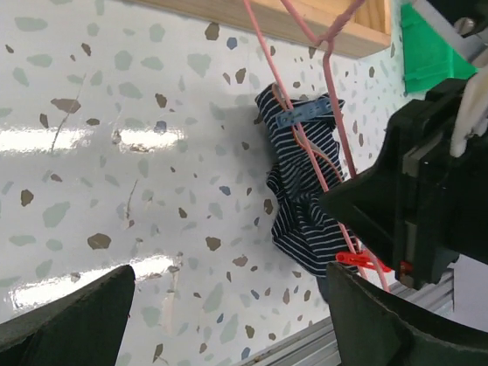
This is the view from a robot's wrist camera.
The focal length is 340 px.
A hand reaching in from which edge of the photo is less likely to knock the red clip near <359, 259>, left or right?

Left.

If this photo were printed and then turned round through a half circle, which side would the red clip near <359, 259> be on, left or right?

Left.

